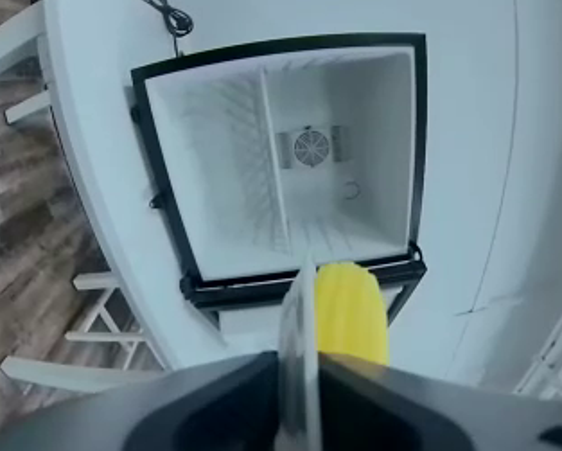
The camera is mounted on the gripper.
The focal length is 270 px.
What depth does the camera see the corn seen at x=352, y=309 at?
~14.5 centimeters
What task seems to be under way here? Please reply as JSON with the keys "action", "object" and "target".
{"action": "place inside", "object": "yellow ridged item", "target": "open white box with black rim"}
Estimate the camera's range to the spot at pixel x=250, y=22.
~76.9 centimeters
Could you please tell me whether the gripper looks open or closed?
Mostly closed, apparently holding something
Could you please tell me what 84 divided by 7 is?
12
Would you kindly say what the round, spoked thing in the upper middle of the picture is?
A fan or vent grille
